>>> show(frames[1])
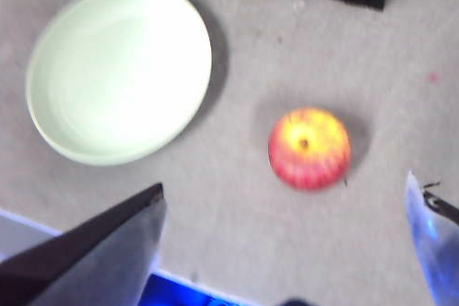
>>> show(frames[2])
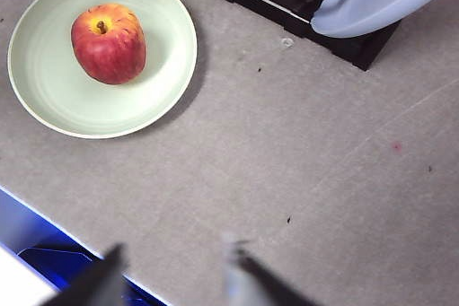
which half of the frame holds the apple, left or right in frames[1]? right
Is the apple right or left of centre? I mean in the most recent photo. left
